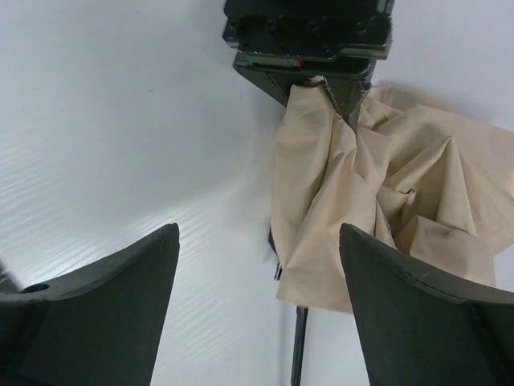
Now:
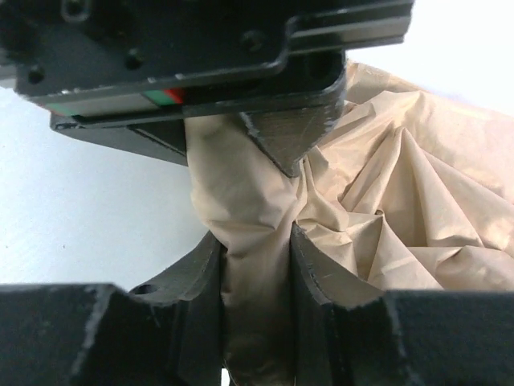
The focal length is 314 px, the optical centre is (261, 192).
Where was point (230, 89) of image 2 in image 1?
moved
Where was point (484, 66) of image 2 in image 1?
[495, 68]
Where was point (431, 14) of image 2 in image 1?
[465, 17]
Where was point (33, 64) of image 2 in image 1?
moved
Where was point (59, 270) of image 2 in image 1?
[193, 112]
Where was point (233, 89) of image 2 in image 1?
moved
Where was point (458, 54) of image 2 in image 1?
[477, 53]
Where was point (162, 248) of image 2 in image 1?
[249, 121]
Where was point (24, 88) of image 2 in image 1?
moved
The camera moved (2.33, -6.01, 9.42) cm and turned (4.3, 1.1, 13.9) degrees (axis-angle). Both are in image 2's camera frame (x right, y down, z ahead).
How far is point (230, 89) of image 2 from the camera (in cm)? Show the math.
Match in image 1: it moved, so can't triangulate
Depth ≈ 6.3 cm
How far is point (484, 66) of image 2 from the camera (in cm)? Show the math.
Match in image 1: (495, 68)
Lens distortion: small
Without the rotation = (495, 68) rotated by (-4.3, -1.1, -13.9) degrees = (447, 47)
Shift in x = 447 - 484 = -37 px
Pixels from centre = 447 - 261 = 186 px
Depth = (focal length * move right - pixels from centre * move ahead) / shift = (314 * 2.33 - 186 * 9.42) / (-37) = (731.62 - 1752.12) / (-37) = -1020.5 / (-37) = 27.6 cm
